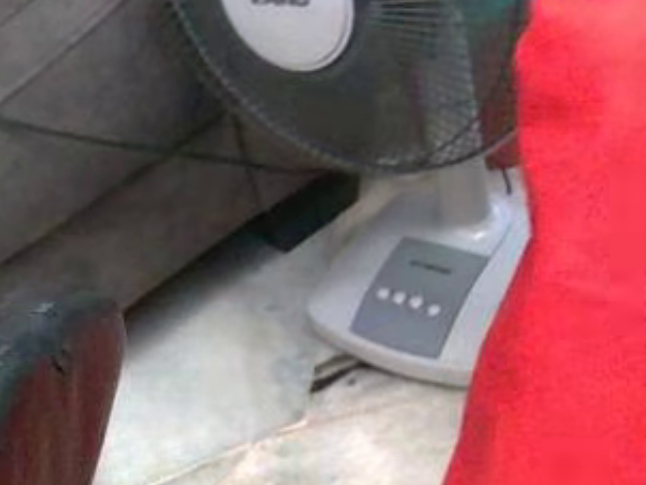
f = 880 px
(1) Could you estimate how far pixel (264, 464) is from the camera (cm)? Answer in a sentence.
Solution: From the lens, pixel (264, 464) is about 77.2cm away.
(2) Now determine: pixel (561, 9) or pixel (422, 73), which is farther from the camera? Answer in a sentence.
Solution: Measured from the camera, the farther of pixel (561, 9) and pixel (422, 73) is pixel (422, 73).
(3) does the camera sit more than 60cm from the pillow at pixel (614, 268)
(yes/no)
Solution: no
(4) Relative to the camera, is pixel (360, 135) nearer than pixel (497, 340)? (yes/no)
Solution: no
